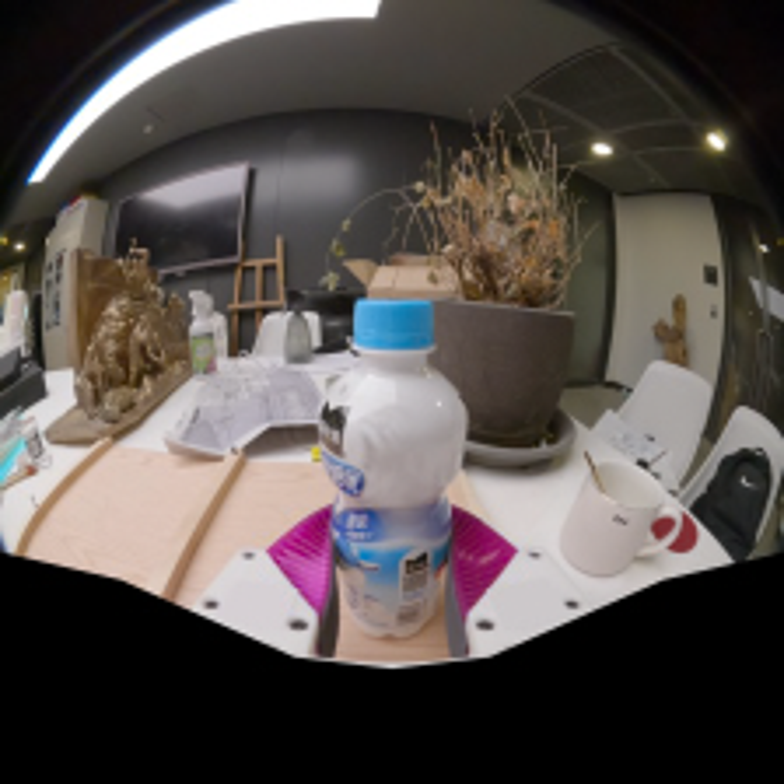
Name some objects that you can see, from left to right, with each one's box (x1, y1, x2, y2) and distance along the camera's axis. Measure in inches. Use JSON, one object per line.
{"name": "black television", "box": [116, 164, 248, 276], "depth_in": 70.7}
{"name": "white spray bottle", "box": [189, 290, 217, 378], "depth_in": 25.1}
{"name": "wooden easel", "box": [228, 234, 287, 357], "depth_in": 82.4}
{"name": "white chair", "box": [252, 312, 322, 357], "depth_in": 66.3}
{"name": "cardboard box", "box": [343, 256, 462, 301], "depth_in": 28.5}
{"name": "gray plant pot", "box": [430, 301, 574, 448], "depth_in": 13.4}
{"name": "white mug", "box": [560, 462, 682, 578], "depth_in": 7.0}

